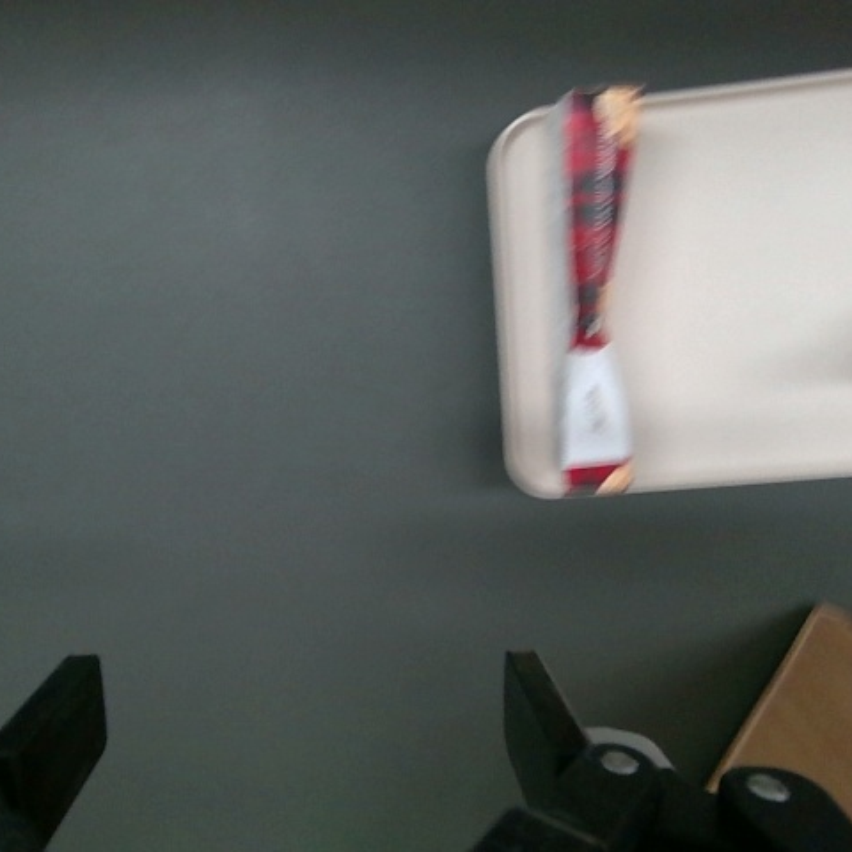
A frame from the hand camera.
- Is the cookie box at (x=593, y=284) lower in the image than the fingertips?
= No.
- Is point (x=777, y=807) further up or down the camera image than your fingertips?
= Down.
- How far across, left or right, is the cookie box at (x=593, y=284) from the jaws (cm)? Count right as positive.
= +16.3
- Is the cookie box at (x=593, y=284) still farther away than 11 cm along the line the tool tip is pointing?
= Yes.
